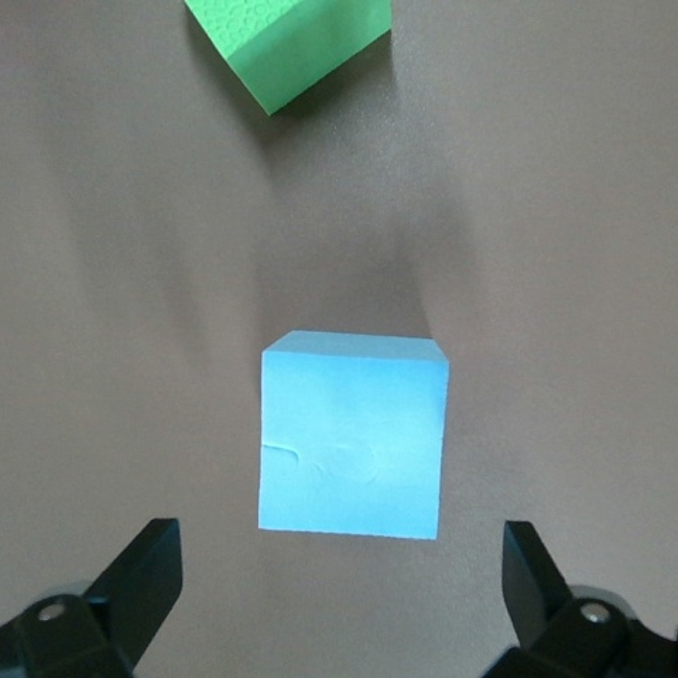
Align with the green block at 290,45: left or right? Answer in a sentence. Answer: In the photo, the green block at 290,45 is found to the left of the gripper.
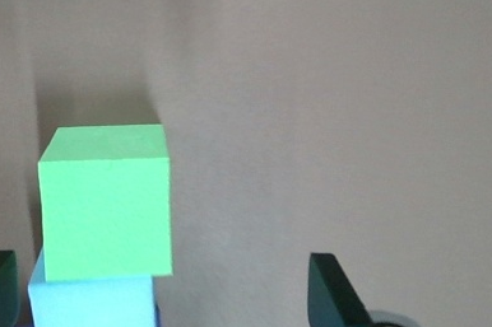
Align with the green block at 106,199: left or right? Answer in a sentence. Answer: In the photo, the green block at 106,199 is found to the left of the gripper.
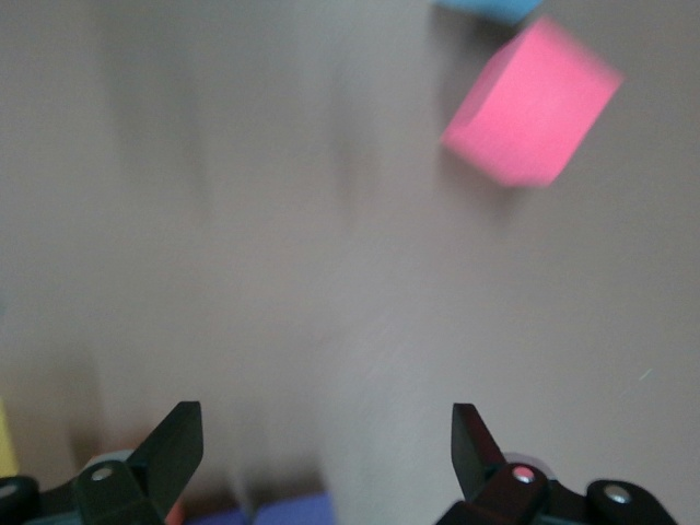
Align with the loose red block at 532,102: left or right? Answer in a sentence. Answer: In the photo, the loose red block at 532,102 is found to the right of the gripper.
